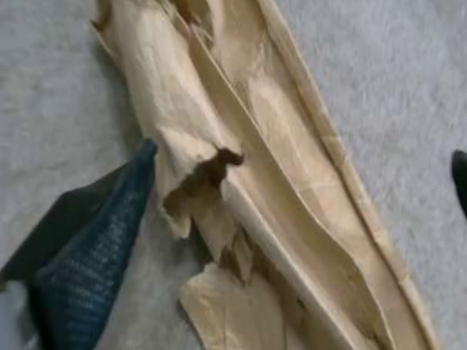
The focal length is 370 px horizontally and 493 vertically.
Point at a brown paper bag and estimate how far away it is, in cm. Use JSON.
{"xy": [275, 222], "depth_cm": 11.4}
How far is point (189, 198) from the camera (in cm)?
13.2
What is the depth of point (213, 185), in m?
0.129
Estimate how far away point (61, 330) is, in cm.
7.2
